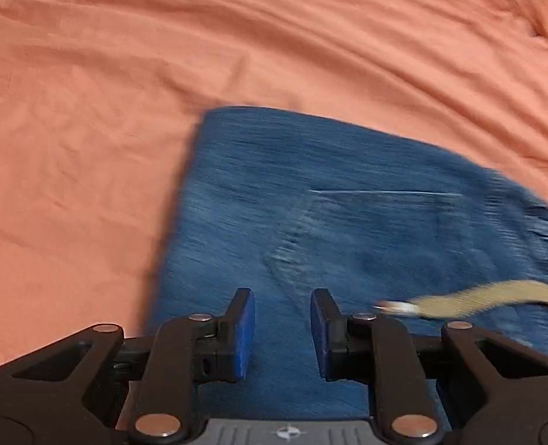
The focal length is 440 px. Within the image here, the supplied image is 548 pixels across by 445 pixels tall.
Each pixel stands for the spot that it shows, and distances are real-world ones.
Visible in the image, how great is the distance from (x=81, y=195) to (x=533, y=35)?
3.278 feet

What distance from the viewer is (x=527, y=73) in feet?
2.04

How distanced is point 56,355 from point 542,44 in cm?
103.3

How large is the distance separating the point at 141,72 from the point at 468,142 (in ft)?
1.09

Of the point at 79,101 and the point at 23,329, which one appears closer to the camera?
the point at 23,329

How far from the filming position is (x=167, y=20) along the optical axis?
400mm

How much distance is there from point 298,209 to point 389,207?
0.215ft

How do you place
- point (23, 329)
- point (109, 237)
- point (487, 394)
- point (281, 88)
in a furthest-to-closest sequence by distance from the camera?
point (281, 88) > point (109, 237) > point (23, 329) > point (487, 394)

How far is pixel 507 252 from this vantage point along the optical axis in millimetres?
283

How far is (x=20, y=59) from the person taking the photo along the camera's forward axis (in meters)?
0.31

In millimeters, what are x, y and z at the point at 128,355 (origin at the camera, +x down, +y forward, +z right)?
(30, 90, -32)

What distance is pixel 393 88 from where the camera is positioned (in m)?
0.42

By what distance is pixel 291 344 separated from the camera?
210mm

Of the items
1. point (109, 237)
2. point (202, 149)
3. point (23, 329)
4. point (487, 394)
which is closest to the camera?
point (487, 394)

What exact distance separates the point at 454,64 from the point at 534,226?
1.087 feet

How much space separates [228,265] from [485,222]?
194mm

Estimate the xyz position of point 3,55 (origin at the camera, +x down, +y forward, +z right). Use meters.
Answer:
(-0.143, 0.312, -0.241)

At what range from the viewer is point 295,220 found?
0.26 metres

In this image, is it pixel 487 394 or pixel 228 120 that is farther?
pixel 228 120

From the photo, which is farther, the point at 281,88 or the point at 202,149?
the point at 281,88

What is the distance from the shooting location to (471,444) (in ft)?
0.18

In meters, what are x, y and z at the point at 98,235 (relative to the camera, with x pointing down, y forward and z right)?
(0.008, 0.241, -0.102)

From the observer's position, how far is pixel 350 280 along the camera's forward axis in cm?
24.5
